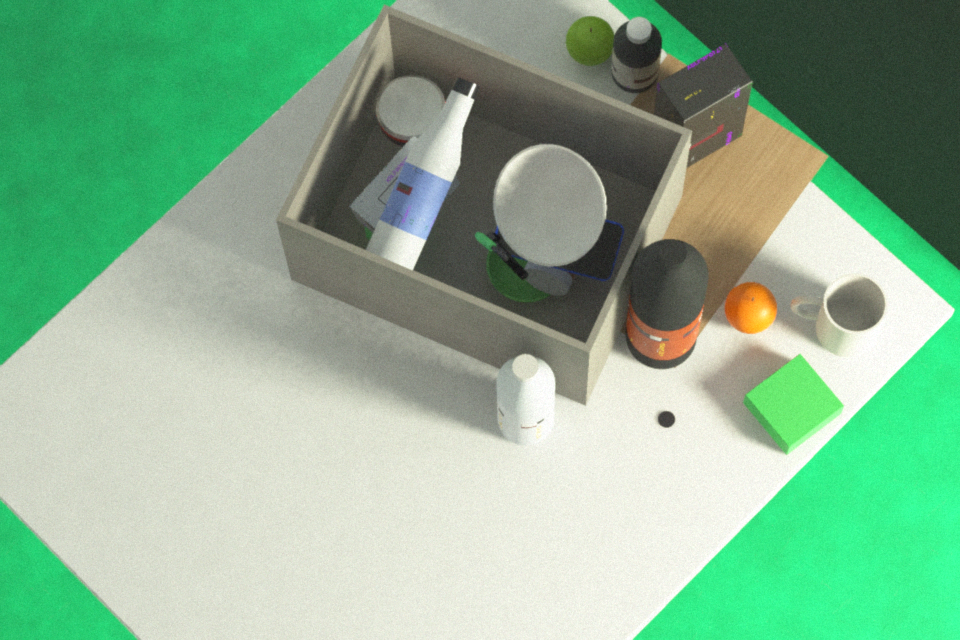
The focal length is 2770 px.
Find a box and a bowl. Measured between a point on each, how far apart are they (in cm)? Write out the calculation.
Box: pixel (706, 101), depth ~ 331.6 cm
Bowl: pixel (549, 205), depth ~ 331.3 cm
Offset across the image ~ 22.6 cm
Depth offset = 331.6 - 331.3 = 0.3 cm
Straight-line distance = sqrt(offset across the image**2 + depth offset**2) = sqrt(22.6**2 + 0.3**2) = 22.6 cm
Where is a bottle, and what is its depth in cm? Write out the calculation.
Location: (636, 55)
Opposite edges: (612, 53), (660, 56)
Size in pixels = sqrt((660 - 612)**2 + (56 - 53)**2) = 48 px
True size ~ 5.9 cm
Depth = focal length * true size / size in pixels = 2770 * 5.9 / 48 = 340.5 cm
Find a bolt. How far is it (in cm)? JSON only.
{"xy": [511, 260], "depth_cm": 329.4}
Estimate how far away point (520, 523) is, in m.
3.343
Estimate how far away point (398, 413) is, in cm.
338.8
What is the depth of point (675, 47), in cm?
432.4
